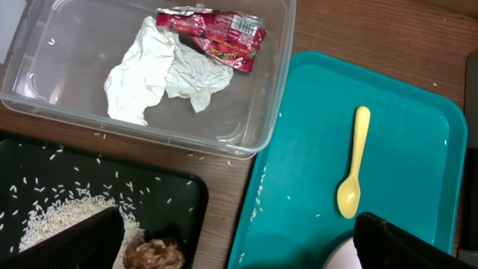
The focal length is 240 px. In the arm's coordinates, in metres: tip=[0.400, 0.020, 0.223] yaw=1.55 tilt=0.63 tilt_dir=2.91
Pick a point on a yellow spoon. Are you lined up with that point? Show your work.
Yellow spoon: at (349, 187)
Going straight down, the gripper lands at: (211, 187)
Error right in the image ≈ 0.187 m
Error up in the image ≈ 0.001 m
Image right, in the arm's axes = (cos(yaw), sin(yaw)) = (cos(1.55), sin(1.55)) = (0.021, 1.000)
Image up, in the arm's axes = (-sin(yaw), cos(yaw)) = (-1.000, 0.021)
Move = error right × image right + error up × image up = 0.187 × (0.021, 1.000) + 0.001 × (-1.000, 0.021) = (0.003, 0.187) m
New position = tip + move = (0.400, 0.020) + (0.003, 0.187) = (0.403, 0.207) m
Length of the move = √(0.003² + 0.187²) = 0.187 m
Lined up (within 0.02 m)? 0.187 ≥ 0.02, so no
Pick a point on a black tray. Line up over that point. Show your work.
Black tray: at (166, 220)
Going straight down, the gripper lands at: (211, 187)
Error right in the image ≈ -0.053 m
Error up in the image ≈ -0.040 m
Image right, in the arm's axes = (cos(yaw), sin(yaw)) = (cos(1.55), sin(1.55)) = (0.021, 1.000)
Image up, in the arm's axes = (-sin(yaw), cos(yaw)) = (-1.000, 0.021)
Move = error right × image right + error up × image up = -0.053 × (0.021, 1.000) + (-0.040) × (-1.000, 0.021) = (0.039, -0.054) m
New position = tip + move = (0.400, 0.020) + (0.039, -0.054) = (0.439, -0.034) m
Length of the move = √(0.039² + (-0.054)²) = 0.067 m
Already lined up (within 0.02 m)? 0.067 ≥ 0.02, so no
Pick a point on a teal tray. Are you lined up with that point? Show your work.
Teal tray: at (296, 231)
Going straight down, the gripper lands at: (211, 187)
Error right in the image ≈ 0.115 m
Error up in the image ≈ -0.057 m
Image right, in the arm's axes = (cos(yaw), sin(yaw)) = (cos(1.55), sin(1.55)) = (0.021, 1.000)
Image up, in the arm's axes = (-sin(yaw), cos(yaw)) = (-1.000, 0.021)
Move = error right × image right + error up × image up = 0.115 × (0.021, 1.000) + (-0.057) × (-1.000, 0.021) = (0.059, 0.114) m
New position = tip + move = (0.400, 0.020) + (0.059, 0.114) = (0.459, 0.134) m
Length of the move = √(0.059² + 0.114²) = 0.128 m
Lined up (within 0.02 m)? 0.128 ≥ 0.02, so no
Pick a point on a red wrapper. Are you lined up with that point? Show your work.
Red wrapper: at (228, 33)
Going straight down, the gripper lands at: (211, 187)
Error right in the image ≈ 0.015 m
Error up in the image ≈ 0.199 m
Image right, in the arm's axes = (cos(yaw), sin(yaw)) = (cos(1.55), sin(1.55)) = (0.021, 1.000)
Image up, in the arm's axes = (-sin(yaw), cos(yaw)) = (-1.000, 0.021)
Move = error right × image right + error up × image up = 0.015 × (0.021, 1.000) + 0.199 × (-1.000, 0.021) = (-0.199, 0.019) m
New position = tip + move = (0.400, 0.020) + (-0.199, 0.019) = (0.201, 0.039) m
Length of the move = √((-0.199)² + 0.019²) = 0.200 m
Lined up (within 0.02 m)? 0.200 ≥ 0.02, so no
